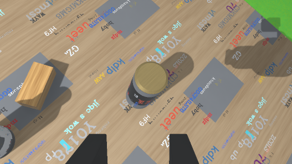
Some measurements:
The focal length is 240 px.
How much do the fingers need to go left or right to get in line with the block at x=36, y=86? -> left 20.3cm
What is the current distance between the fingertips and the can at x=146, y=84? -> 24.9cm
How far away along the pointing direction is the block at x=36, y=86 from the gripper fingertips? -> 30.3cm
